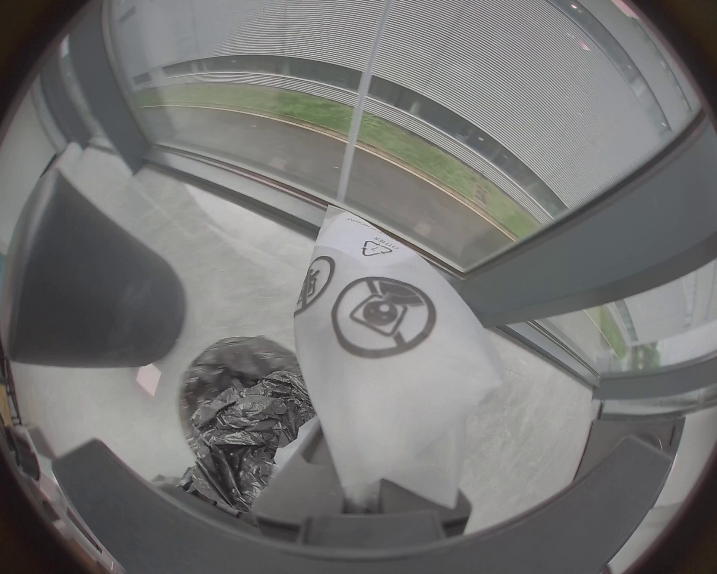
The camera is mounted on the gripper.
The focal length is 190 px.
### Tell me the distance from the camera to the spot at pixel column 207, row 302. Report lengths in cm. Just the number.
43.3

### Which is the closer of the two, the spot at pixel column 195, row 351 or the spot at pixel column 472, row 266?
spot at pixel column 195, row 351

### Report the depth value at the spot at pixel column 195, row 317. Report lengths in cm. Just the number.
41.4

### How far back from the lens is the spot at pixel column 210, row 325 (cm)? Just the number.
41.8

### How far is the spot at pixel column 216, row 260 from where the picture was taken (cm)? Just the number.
46.8

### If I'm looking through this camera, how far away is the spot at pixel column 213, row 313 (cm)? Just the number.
42.9

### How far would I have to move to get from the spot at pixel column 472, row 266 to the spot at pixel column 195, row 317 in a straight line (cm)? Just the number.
78.6

